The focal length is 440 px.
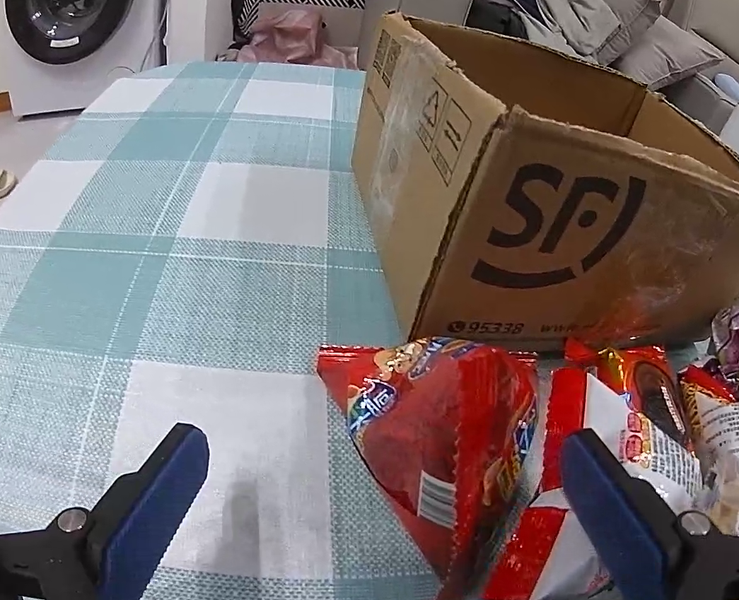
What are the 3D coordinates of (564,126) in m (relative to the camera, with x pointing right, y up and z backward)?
(0.061, 0.055, -0.119)

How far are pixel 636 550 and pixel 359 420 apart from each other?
0.11 metres

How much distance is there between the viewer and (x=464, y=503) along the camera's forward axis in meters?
0.11

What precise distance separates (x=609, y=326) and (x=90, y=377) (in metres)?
0.25

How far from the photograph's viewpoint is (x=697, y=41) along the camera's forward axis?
50.98 inches

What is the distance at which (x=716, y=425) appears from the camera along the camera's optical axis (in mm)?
147

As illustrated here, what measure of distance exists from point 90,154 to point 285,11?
1722 millimetres

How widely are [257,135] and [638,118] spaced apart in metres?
0.32

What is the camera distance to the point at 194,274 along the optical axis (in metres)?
0.21

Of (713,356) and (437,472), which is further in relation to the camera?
(713,356)

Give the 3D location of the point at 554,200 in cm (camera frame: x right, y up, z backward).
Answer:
(6.4, 3.5, -13.8)

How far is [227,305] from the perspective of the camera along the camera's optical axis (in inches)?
8.09

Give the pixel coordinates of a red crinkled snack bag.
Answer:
[445, 427]

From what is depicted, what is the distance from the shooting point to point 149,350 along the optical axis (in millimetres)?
180

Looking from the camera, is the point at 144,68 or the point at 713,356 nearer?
the point at 713,356

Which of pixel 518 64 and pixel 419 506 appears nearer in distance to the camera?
pixel 419 506

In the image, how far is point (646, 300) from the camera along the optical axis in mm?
187

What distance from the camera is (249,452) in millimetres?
159
